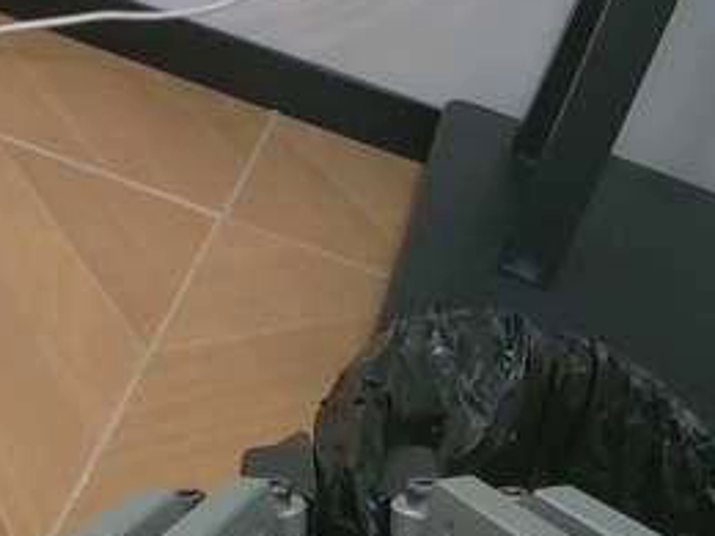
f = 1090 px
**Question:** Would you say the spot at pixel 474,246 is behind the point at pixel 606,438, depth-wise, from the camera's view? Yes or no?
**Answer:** Yes

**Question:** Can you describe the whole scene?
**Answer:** The camera looks down at a tan, wood-look tiled floor with pale lines, next to a light wall with a black baseboard. On the right, a dark upright post rises from a flat dark base, with shiny, crumpled black plastic in front of it. Grey gripper jaws reach in from the bottom edge, and a white cable crosses the top left corner.

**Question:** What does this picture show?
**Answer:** A gripper's grey jaws are at a crumpled black plastic bag beside a dark flat base on a tan tiled floor.

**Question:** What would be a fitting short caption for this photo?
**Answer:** Gripper at a black plastic bag

